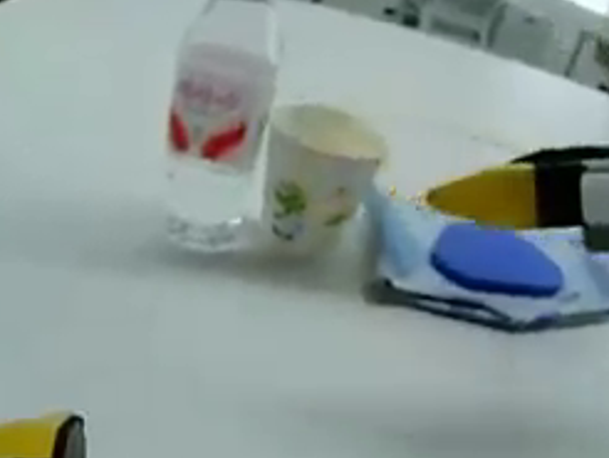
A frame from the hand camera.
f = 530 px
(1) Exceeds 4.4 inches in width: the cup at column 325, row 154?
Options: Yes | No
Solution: No
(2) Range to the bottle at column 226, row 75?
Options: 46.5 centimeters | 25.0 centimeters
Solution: 25.0 centimeters
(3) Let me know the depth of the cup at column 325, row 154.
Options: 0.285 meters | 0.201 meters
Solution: 0.285 meters
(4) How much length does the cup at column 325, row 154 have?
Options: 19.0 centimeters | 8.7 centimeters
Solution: 8.7 centimeters
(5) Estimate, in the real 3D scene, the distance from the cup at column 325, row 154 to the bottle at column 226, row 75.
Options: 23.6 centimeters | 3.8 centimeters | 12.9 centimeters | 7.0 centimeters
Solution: 7.0 centimeters
